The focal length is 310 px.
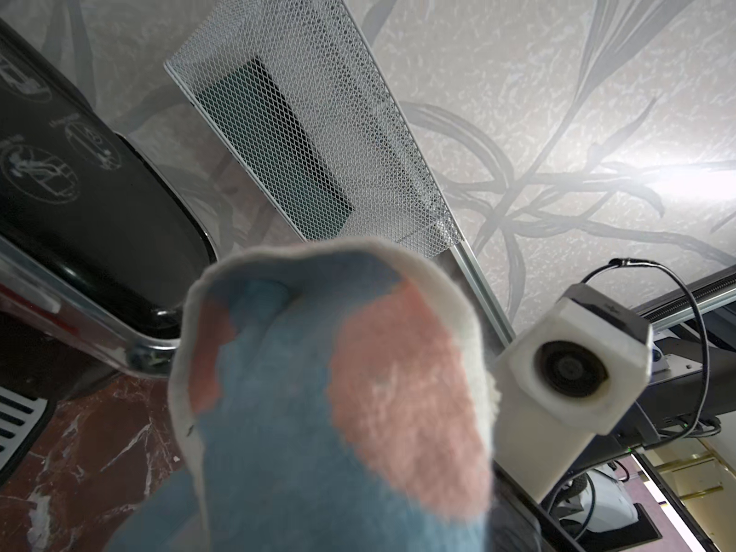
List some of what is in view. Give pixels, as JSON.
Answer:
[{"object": "striped cloth", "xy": [288, 429]}]

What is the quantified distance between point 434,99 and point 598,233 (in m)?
0.365

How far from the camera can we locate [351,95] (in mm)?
399

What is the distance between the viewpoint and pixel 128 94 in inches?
15.90

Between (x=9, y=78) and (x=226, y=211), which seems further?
(x=226, y=211)

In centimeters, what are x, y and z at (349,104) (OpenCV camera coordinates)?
(-2.6, -21.2, 40.5)

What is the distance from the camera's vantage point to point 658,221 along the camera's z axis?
55.8 cm

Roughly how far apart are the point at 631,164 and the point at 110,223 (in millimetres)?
654

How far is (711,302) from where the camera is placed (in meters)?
0.611

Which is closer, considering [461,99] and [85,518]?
[85,518]

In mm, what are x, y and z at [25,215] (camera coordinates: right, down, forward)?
(-116, -19, 96)

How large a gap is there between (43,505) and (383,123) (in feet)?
1.593

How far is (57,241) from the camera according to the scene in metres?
0.101

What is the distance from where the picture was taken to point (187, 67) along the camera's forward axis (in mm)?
311

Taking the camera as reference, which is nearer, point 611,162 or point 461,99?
point 461,99

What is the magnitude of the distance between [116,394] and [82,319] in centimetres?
27.2

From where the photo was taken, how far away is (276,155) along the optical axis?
1.219ft

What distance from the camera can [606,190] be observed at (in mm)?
524
